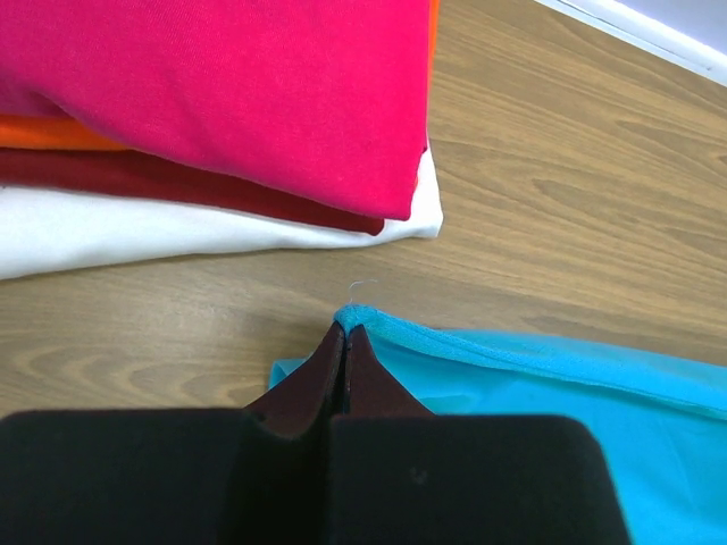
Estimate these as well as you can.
farther object (pixel 368,228 | pixel 562,334) = pixel 562,334
pixel 608,434 depth estimate = 286mm
Distance (pixel 368,228, pixel 286,57) = 93mm
nearest pick (pixel 353,395, pixel 286,57) = pixel 353,395
spatial distance pixel 414,304 to pixel 123,90 = 181mm
